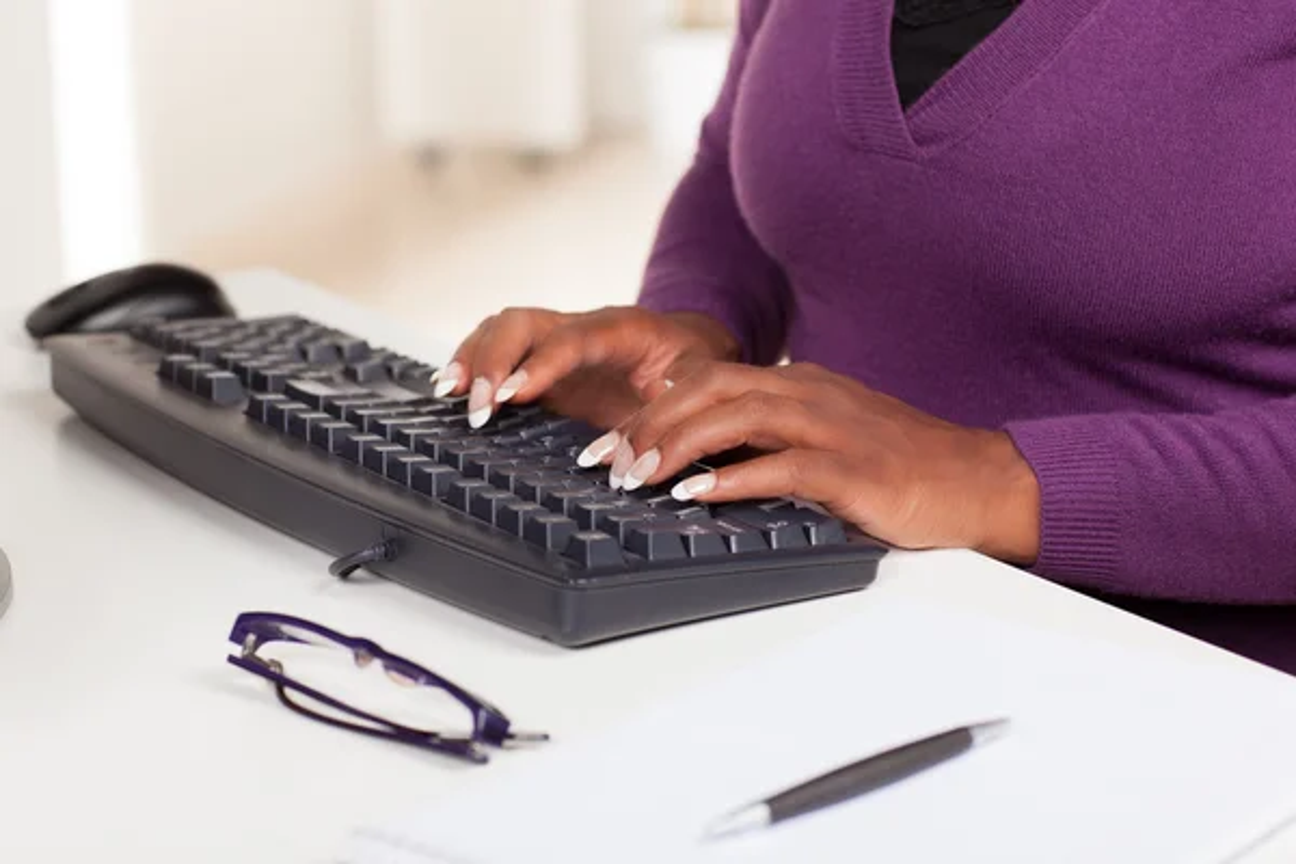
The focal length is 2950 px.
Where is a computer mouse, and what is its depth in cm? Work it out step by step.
Pixel: (128, 301)
Opposite edges: (27, 318), (219, 286)
Apparent size = √((219 - 27)² + (318 - 286)²) = 195 px
Actual size ≈ 11.2 cm
Distance from the camera = focal length × actual size / apparent size = 2950 × 11.2 / 195 = 169.4 cm
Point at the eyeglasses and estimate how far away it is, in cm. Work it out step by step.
Pixel: (348, 690)
Opposite edges: (230, 633), (547, 739)
Apparent size = √((547 - 230)² + (739 - 633)²) = 334 px
Actual size ≈ 13.5 cm
Distance from the camera = focal length × actual size / apparent size = 2950 × 13.5 / 334 = 119.2 cm
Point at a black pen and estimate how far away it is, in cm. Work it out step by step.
Pixel: (858, 778)
Opposite edges: (707, 834), (1007, 722)
Apparent size = √((1007 - 707)² + (834 - 722)²) = 320 px
Actual size ≈ 12.0 cm
Distance from the camera = focal length × actual size / apparent size = 2950 × 12.0 / 320 = 110.6 cm
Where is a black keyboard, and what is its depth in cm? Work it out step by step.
Pixel: (441, 484)
Opposite edges: (52, 355), (869, 582)
Apparent size = √((869 - 52)² + (582 - 355)²) = 848 px
Actual size ≈ 38.3 cm
Distance from the camera = focal length × actual size / apparent size = 2950 × 38.3 / 848 = 133.2 cm
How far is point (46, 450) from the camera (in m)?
1.521
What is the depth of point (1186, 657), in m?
1.247
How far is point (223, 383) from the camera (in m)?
1.462
